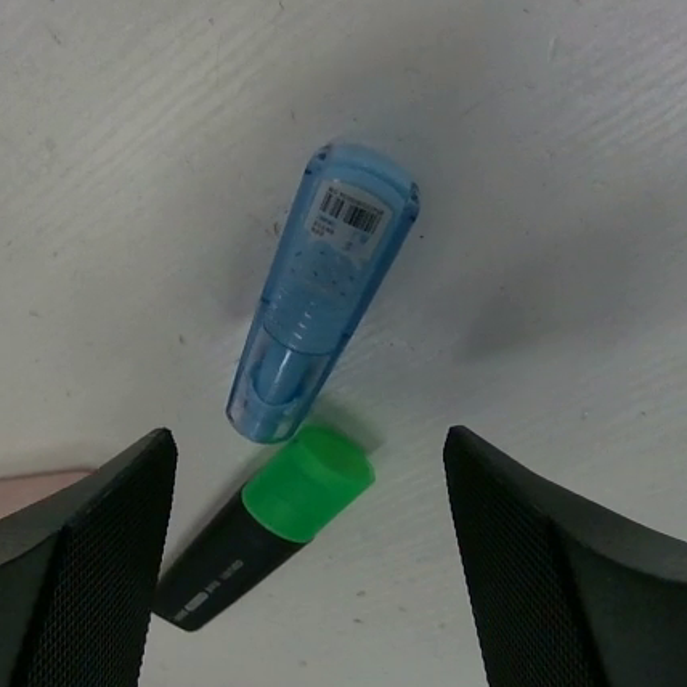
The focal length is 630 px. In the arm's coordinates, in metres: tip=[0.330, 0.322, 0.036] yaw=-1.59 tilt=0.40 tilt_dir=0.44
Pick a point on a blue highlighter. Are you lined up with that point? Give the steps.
Blue highlighter: pixel (353, 214)
Going straight down, the gripper lands at: (326, 387)
Error right in the picture ≈ 0.007 m
Error up in the picture ≈ 0.048 m
Picture right, in the arm's axes = (cos(yaw), sin(yaw)) = (cos(-1.59), sin(-1.59)) = (-0.019, -1.000)
Picture up, in the arm's axes = (-sin(yaw), cos(yaw)) = (1.000, -0.019)
Move = error right × picture right + error up × picture up = 0.007 × (-0.019, -1.000) + 0.048 × (1.000, -0.019) = (0.048, -0.008) m
Target = tip + move = (0.330, 0.322) + (0.048, -0.008) = (0.378, 0.314) m
Length of the move = √(0.048² + (-0.008)²) = 0.049 m
Lined up (within 0.02 m)? 0.049 ≥ 0.02, so no
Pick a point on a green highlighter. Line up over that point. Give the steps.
Green highlighter: pixel (321, 471)
Going straight down, the gripper lands at: (326, 387)
Error right in the picture ≈ 0.000 m
Error up in the picture ≈ -0.024 m
Picture right, in the arm's axes = (cos(yaw), sin(yaw)) = (cos(-1.59), sin(-1.59)) = (-0.019, -1.000)
Picture up, in the arm's axes = (-sin(yaw), cos(yaw)) = (1.000, -0.019)
Move = error right × picture right + error up × picture up = 0.000 × (-0.019, -1.000) + (-0.024) × (1.000, -0.019) = (-0.024, 0.000) m
Target = tip + move = (0.330, 0.322) + (-0.024, 0.000) = (0.306, 0.322) m
Length of the move = √((-0.024)² + 0.000²) = 0.024 m
Lined up before moving (within 0.02 m)? 0.024 ≥ 0.02, so no
